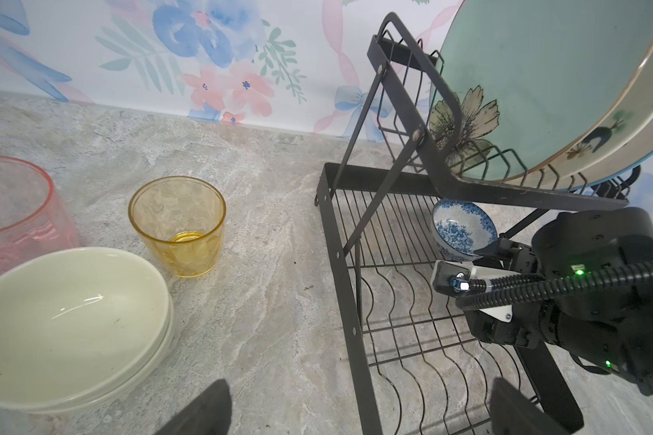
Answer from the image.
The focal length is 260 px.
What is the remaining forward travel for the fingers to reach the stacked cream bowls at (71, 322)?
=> Roughly 12.1 centimetres.
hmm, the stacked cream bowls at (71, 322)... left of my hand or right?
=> Left for the stacked cream bowls at (71, 322).
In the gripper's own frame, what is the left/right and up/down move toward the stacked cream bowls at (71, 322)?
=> Move the gripper 25.5 centimetres to the left and 7.7 centimetres down.
